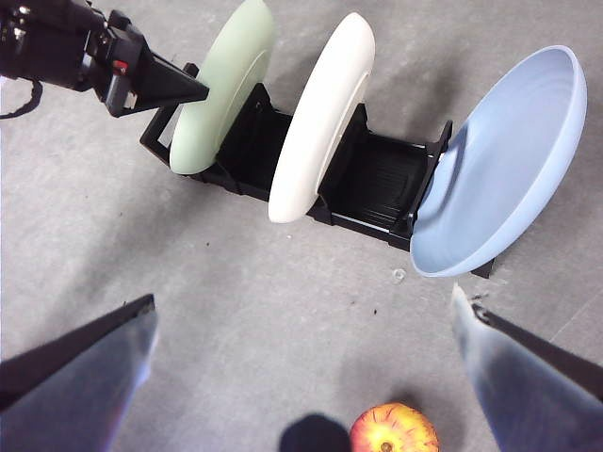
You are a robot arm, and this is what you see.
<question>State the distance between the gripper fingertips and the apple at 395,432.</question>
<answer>7 cm</answer>
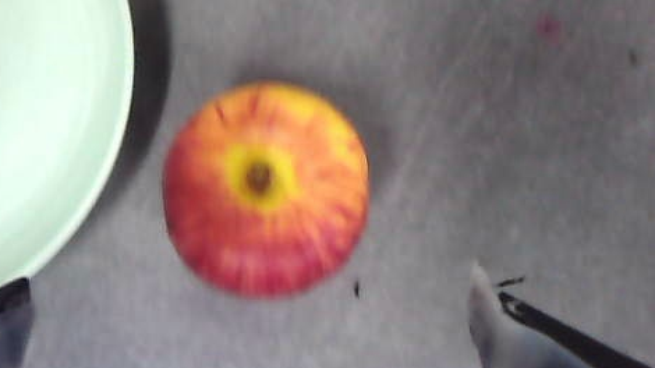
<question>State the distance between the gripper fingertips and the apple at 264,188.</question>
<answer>7 cm</answer>
